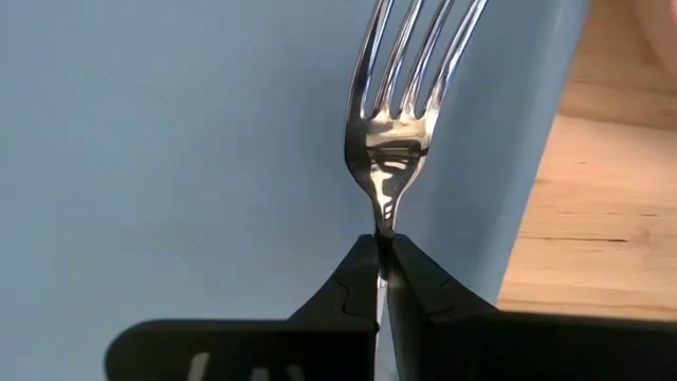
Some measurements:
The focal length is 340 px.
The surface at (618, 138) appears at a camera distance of 15 centimeters.
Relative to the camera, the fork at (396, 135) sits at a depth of 10 centimeters.
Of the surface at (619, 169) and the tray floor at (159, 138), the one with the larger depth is the surface at (619, 169).
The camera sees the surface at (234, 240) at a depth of 13 centimeters.
